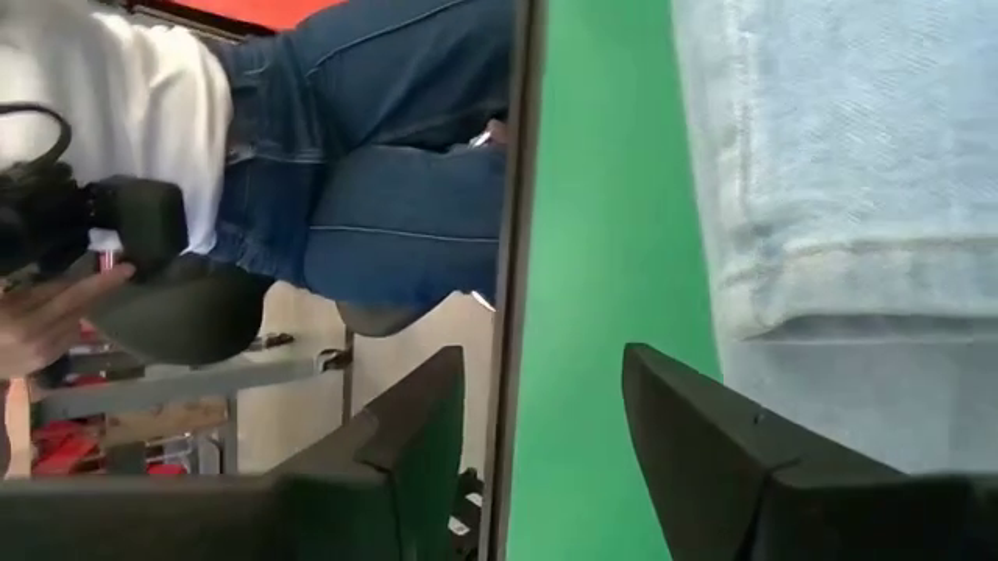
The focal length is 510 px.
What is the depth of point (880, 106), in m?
0.128
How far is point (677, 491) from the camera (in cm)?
7.7
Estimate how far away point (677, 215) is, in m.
0.172
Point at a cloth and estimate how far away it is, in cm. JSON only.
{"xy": [844, 86], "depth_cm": 13.4}
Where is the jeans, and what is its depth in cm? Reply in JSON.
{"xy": [362, 209], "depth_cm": 53.4}
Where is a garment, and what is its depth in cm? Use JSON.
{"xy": [130, 78], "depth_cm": 44.0}
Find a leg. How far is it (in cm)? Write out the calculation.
Position in the image: (407, 218)
Edge pixels: (396, 304), (410, 148)
Apparent span = sqrt((410 - 396)^2 + (304 - 148)^2) = 157 px
Actual span ≈ 16.7 cm
Distance from the camera = focal length * actual span / apparent span = 510 * 16.7 / 157 = 54.2 cm
